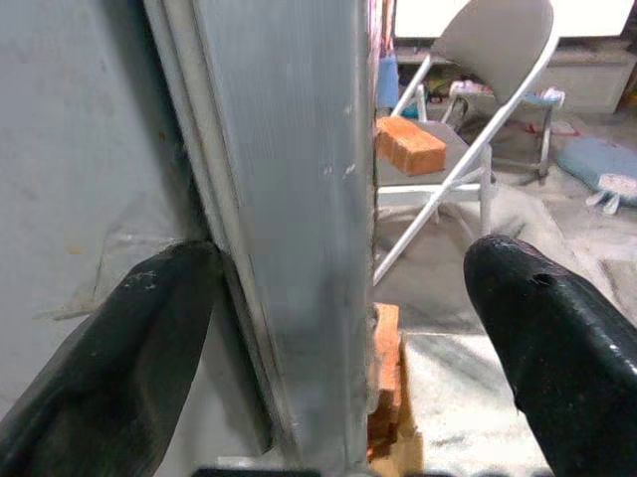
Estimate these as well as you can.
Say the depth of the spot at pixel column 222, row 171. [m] 0.085 m.
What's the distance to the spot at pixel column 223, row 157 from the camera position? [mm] 83 mm.
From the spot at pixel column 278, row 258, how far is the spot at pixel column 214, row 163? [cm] 2.9 cm.
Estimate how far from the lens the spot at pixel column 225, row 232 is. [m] 0.096 m.
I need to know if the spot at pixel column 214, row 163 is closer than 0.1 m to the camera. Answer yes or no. Yes.
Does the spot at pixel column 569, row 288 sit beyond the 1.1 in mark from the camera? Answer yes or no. Yes.
